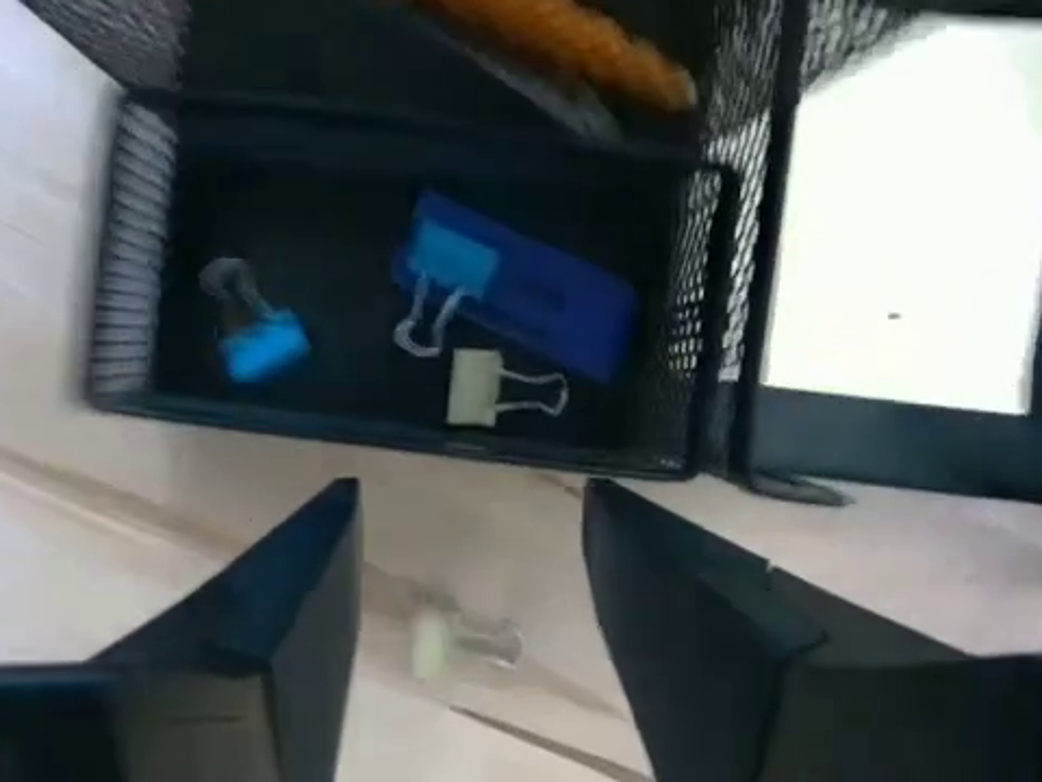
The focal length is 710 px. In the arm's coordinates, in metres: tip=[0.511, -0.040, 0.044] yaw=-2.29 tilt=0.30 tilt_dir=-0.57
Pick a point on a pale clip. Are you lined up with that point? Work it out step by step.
Pale clip: at (496, 392)
Spot straight below the gripper: (479, 461)
Offset right in the picture: about 0.003 m
Offset up in the picture: about 0.016 m
Picture right, in the arm's axes = (cos(yaw), sin(yaw)) = (cos(-2.29), sin(-2.29)) = (-0.659, -0.752)
Picture up, in the arm's axes = (-sin(yaw), cos(yaw)) = (0.752, -0.659)
Move = offset right * picture right + offset up * picture up = 0.003 * (-0.659, -0.752) + 0.016 * (0.752, -0.659) = (0.010, -0.013) m
Goal = tip + move = (0.511, -0.040) + (0.010, -0.013) = (0.521, -0.053) m
Length of the move = sqrt(0.010^2 + (-0.013)^2) = 0.016 m
Lined up (within 0.02 m)? 0.016 < 0.02, so yes
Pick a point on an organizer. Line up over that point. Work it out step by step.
Organizer: at (404, 283)
Spot straight below the gripper: (479, 461)
Offset right in the picture: about -0.016 m
Offset up in the picture: about 0.039 m
Picture right, in the arm's axes = (cos(yaw), sin(yaw)) = (cos(-2.29), sin(-2.29)) = (-0.659, -0.752)
Picture up, in the arm's axes = (-sin(yaw), cos(yaw)) = (0.752, -0.659)
Move = offset right * picture right + offset up * picture up = -0.016 * (-0.659, -0.752) + 0.039 * (0.752, -0.659) = (0.040, -0.014) m
Goal = tip + move = (0.511, -0.040) + (0.040, -0.014) = (0.551, -0.054) m
Length of the move = sqrt(0.040^2 + (-0.014)^2) = 0.042 m
Lined up already (within 0.02 m)? 0.042 >= 0.02, so no
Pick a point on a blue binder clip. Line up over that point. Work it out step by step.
Blue binder clip: at (459, 261)
Spot straight below the gripper: (479, 461)
Offset right in the picture: about -0.005 m
Offset up in the picture: about 0.044 m
Picture right, in the arm's axes = (cos(yaw), sin(yaw)) = (cos(-2.29), sin(-2.29)) = (-0.659, -0.752)
Picture up, in the arm's axes = (-sin(yaw), cos(yaw)) = (0.752, -0.659)
Move = offset right * picture right + offset up * picture up = -0.005 * (-0.659, -0.752) + 0.044 * (0.752, -0.659) = (0.036, -0.025) m
Goal = tip + move = (0.511, -0.040) + (0.036, -0.025) = (0.547, -0.065) m
Length of the move = sqrt(0.036^2 + (-0.025)^2) = 0.044 m
Lined up already (within 0.02 m)? 0.044 >= 0.02, so no
